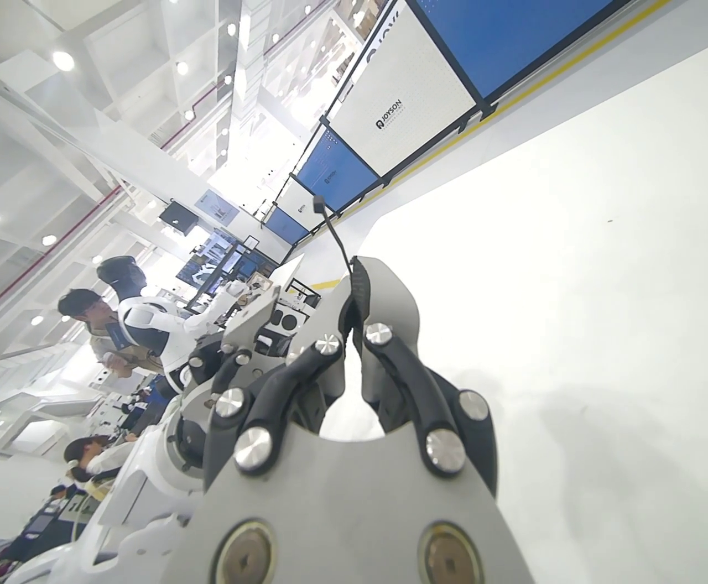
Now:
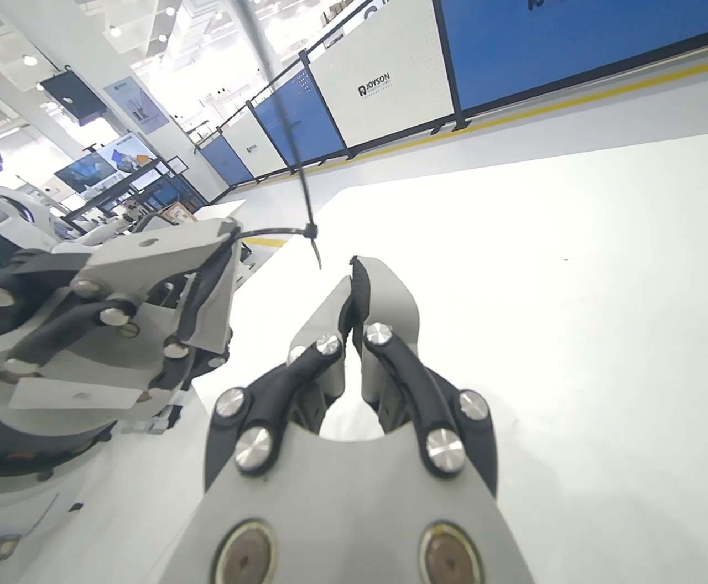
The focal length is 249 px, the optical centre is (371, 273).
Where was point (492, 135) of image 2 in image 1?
[522, 108]
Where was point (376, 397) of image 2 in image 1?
on the gripper
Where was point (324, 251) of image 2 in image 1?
hidden
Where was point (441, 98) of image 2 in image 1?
[456, 97]
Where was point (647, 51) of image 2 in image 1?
out of view
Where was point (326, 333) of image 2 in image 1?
moved
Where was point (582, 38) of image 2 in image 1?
out of view
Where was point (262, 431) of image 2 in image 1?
on the gripper
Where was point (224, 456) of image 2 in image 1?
on the gripper
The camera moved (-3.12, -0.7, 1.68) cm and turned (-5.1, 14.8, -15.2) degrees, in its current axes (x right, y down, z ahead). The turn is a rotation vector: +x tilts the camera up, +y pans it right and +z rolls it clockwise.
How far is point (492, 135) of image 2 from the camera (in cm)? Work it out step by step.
Same point in image 1: (522, 108)
Lens distortion: small
Without the rotation = (522, 108) rotated by (5.1, -14.8, 15.2) degrees = (486, 134)
Disparity in x = 486 - 492 = -6 px, too small to triangulate
Estimated depth ≈ 182.7 cm
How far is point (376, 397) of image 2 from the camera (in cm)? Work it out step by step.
Same point in image 1: it moves with the camera, so can't triangulate
Estimated depth ≈ 9.1 cm
